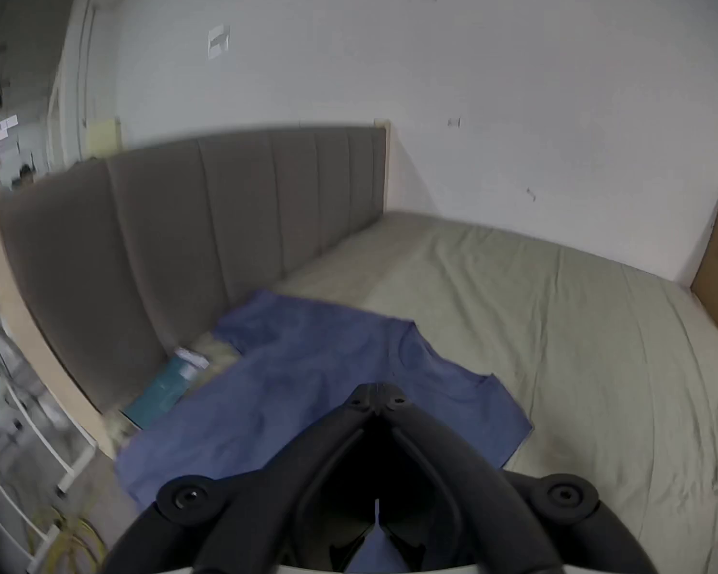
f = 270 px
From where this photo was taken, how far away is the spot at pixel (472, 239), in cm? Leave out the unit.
85.9
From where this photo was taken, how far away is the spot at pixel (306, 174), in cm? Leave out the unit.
59.8
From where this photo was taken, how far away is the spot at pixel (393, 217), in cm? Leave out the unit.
103.6
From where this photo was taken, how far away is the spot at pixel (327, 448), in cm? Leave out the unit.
7.0
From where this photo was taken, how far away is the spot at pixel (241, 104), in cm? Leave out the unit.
120.6
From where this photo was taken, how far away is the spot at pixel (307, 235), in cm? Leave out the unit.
67.1
